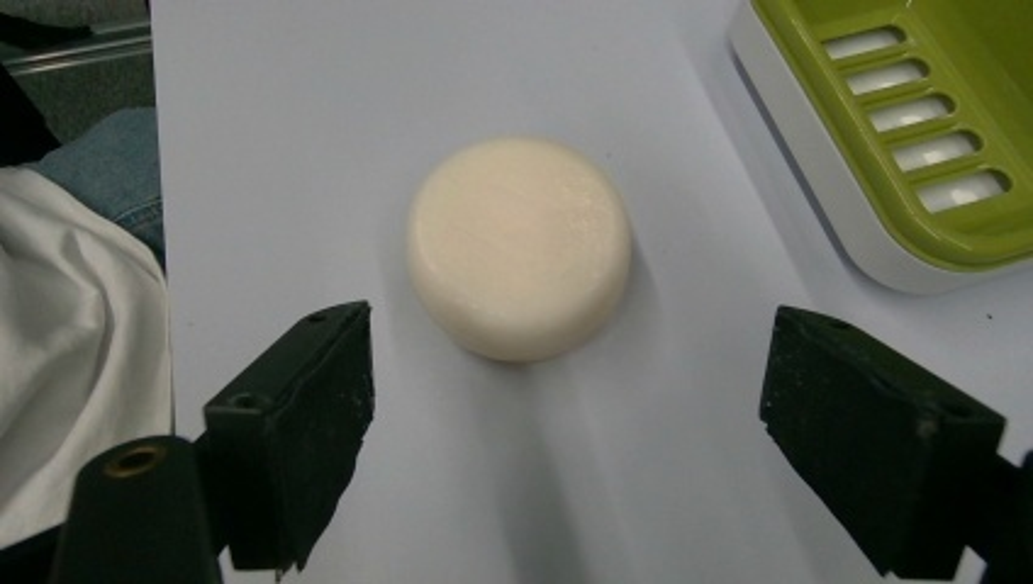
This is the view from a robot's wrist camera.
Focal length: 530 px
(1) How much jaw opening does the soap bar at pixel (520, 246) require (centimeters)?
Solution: Around 6.2 cm, I'd say.
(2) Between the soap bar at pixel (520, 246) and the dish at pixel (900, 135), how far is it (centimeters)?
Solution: 15.3 cm or so.
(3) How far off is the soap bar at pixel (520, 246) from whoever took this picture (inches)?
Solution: The camera is 5.5 in from the soap bar at pixel (520, 246).
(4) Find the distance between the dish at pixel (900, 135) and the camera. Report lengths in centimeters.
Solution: It's about 19.0 cm away.
